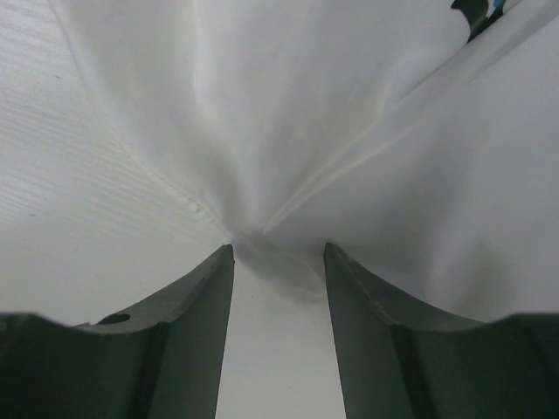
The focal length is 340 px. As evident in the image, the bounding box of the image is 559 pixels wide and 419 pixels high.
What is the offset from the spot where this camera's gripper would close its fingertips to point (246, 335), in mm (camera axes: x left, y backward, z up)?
(17, -40, -50)

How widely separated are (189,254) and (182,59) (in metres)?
0.089

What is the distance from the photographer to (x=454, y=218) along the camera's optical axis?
13.3cm

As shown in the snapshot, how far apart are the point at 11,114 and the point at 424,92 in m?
0.169

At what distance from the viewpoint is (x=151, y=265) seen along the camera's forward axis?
17.5 cm

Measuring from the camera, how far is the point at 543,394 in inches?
1.22

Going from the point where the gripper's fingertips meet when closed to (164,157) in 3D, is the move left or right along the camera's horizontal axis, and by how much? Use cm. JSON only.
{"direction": "left", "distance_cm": 4.7}

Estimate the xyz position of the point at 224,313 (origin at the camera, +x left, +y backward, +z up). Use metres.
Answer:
(0.021, -0.125, -0.037)

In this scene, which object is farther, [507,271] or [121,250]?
[121,250]

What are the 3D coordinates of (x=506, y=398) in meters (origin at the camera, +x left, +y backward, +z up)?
(-0.024, -0.036, -0.020)

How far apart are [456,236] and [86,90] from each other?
0.161 meters

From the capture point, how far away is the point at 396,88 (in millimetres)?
114

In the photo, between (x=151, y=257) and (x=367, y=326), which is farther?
(x=151, y=257)

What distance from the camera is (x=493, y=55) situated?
0.346ft

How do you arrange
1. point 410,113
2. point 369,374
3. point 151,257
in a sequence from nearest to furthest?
point 369,374 → point 410,113 → point 151,257

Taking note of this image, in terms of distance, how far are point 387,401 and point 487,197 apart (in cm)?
9.3

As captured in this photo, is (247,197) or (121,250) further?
(121,250)

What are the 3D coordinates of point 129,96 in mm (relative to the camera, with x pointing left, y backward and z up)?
(59, -133, 46)

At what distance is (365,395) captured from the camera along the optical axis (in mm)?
80

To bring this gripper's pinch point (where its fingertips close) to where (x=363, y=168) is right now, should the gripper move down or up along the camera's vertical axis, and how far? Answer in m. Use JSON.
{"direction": "up", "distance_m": 0.035}

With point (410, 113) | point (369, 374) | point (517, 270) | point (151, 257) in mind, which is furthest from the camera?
point (151, 257)

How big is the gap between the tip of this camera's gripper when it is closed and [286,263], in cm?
1.2

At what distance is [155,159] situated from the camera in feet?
0.473

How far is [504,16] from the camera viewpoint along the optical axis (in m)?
0.104

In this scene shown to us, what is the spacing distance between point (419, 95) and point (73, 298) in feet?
0.662

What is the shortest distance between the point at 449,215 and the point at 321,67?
2.93 inches

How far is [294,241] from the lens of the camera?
5.86 inches
